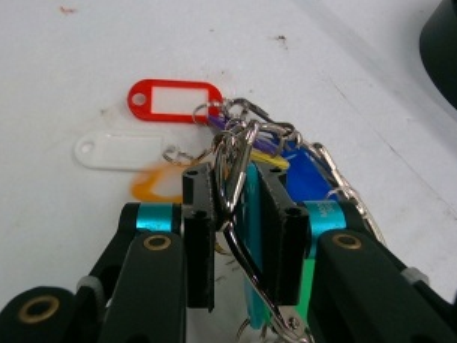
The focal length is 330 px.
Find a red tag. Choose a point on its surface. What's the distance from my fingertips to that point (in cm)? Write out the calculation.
Where the fingertips would meet: pixel (223, 196), depth ≈ 11.2 cm
Red tag: pixel (164, 99), depth ≈ 16.7 cm
Ahead = object depth − fingertip depth = 16.7 − 11.2 = 5.5 cm
Right of the fingertips ≈ -2.6 cm
Down from the fingertips ≈ -4.7 cm
Distance = √(ahead² + right² + down²) = √(5.5² + (-2.6)² + (-4.7)²) = 7.7 cm
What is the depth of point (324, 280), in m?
0.066
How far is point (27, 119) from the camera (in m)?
0.160
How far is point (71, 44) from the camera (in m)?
0.189
